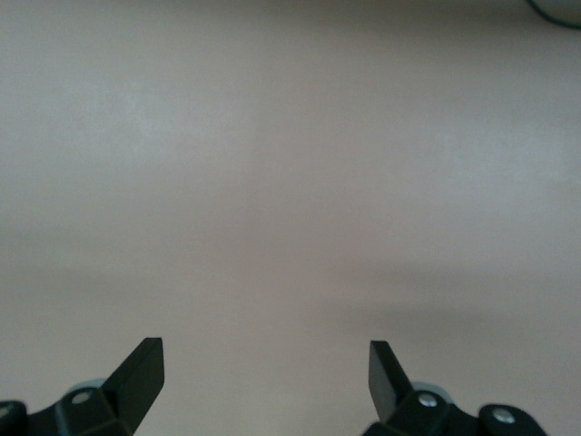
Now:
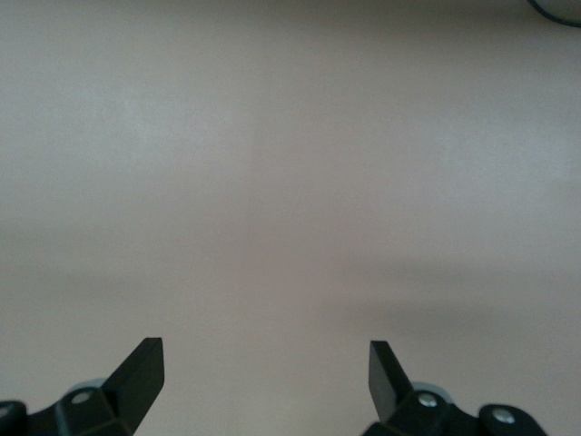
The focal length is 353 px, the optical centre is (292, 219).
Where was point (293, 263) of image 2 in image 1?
[293, 259]
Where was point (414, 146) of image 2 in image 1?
[414, 144]
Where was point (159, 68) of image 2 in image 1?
[161, 63]
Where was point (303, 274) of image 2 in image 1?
[303, 270]
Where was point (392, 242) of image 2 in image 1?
[392, 240]
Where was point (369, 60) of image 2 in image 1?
[370, 58]
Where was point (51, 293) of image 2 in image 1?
[49, 287]
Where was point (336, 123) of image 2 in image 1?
[337, 121]
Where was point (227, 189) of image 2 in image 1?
[228, 184]
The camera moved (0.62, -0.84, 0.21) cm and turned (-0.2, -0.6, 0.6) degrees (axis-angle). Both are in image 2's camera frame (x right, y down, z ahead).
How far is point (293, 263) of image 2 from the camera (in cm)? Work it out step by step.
Match in image 1: (293, 259)
Lens distortion: small
Corrected for the turn = (293, 259) rotated by (0.2, 0.6, -0.6) degrees = (297, 258)
Disparity in y = 258 - 263 = -5 px, too small to triangulate
Depth ≈ 55.5 cm
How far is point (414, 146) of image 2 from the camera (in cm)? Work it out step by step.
Match in image 1: (414, 144)
Lens distortion: small
Corrected for the turn = (414, 144) rotated by (0.2, 0.6, -0.6) degrees = (417, 141)
Disparity in y = 141 - 146 = -5 px, too small to triangulate
Depth ≈ 53.5 cm
